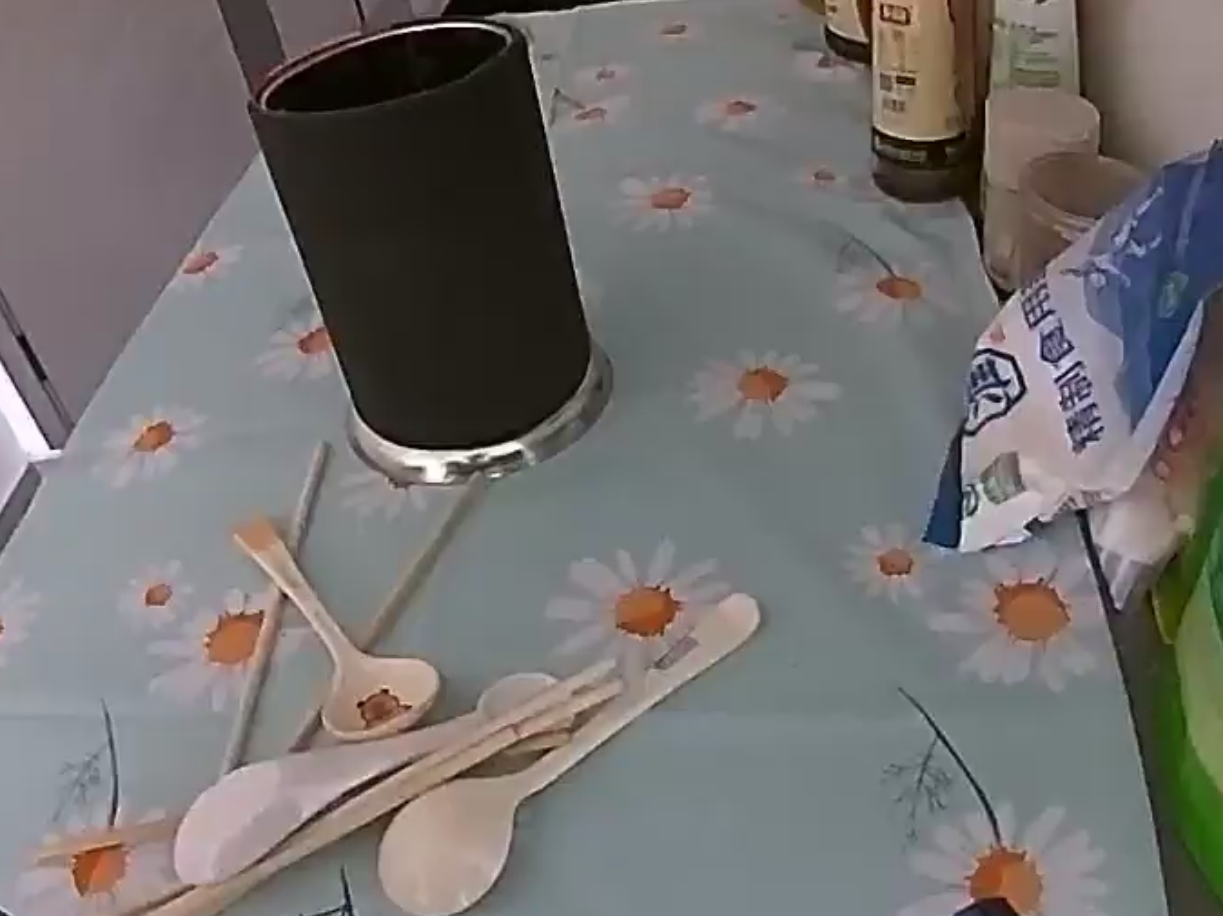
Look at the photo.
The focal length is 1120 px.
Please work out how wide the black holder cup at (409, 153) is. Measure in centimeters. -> Roughly 10.0 cm.
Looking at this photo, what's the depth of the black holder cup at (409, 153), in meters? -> Roughly 0.364 m.
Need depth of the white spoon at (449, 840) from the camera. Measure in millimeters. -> Roughly 332 mm.
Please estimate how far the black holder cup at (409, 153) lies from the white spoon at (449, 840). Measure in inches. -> Roughly 9.1 in.
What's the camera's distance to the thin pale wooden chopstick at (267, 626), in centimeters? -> Roughly 42.4 cm.
